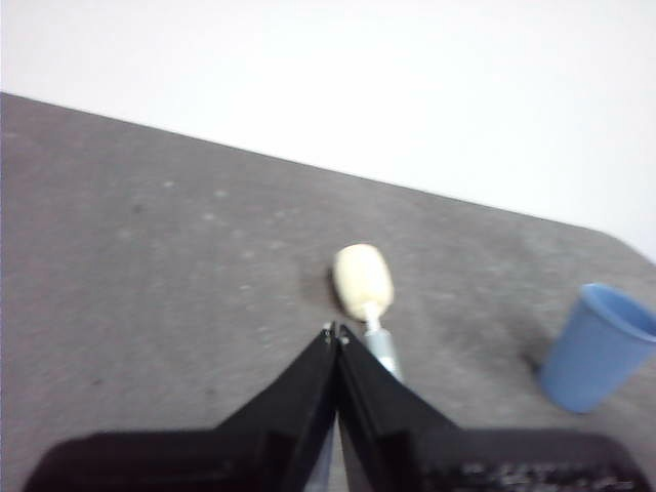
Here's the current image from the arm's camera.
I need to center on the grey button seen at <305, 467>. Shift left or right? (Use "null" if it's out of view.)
null
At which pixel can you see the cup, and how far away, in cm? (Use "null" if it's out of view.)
<599, 346>, 41.9 centimetres
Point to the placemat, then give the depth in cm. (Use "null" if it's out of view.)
null
